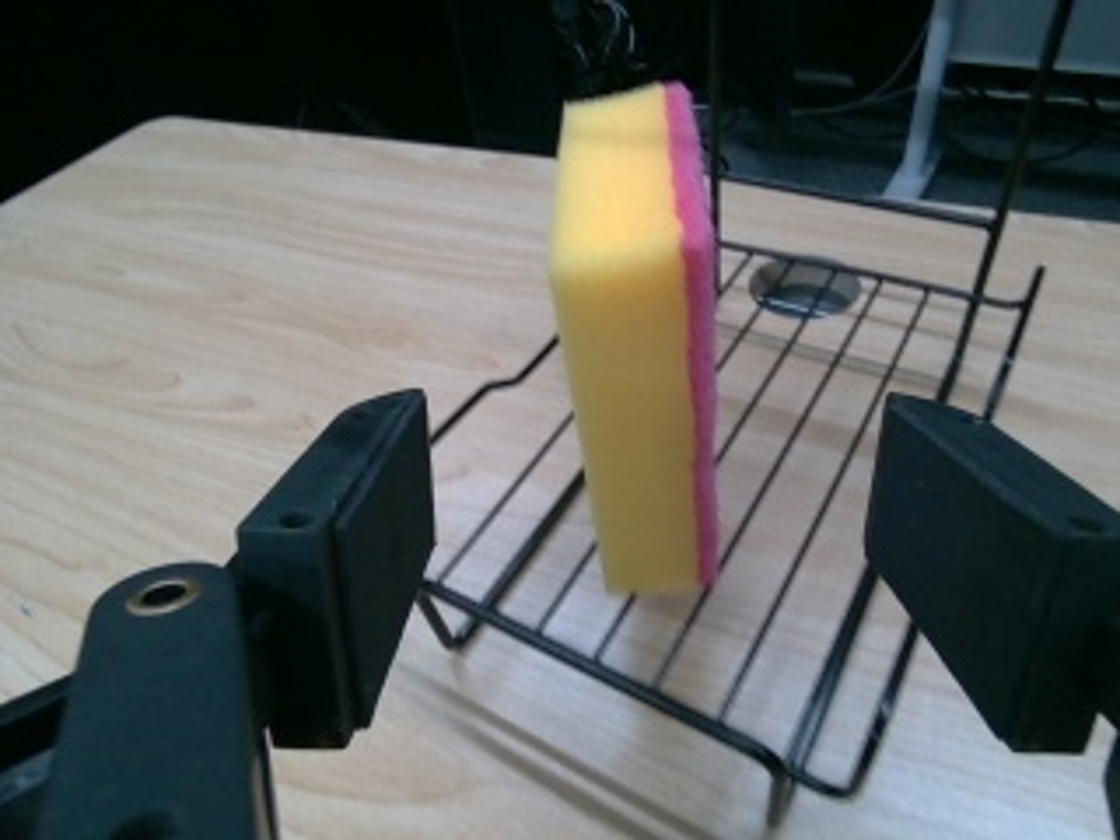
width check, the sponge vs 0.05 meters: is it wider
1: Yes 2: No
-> 2
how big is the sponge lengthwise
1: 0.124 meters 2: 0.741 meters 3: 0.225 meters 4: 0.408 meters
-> 1
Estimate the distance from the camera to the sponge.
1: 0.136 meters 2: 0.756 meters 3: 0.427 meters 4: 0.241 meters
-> 1
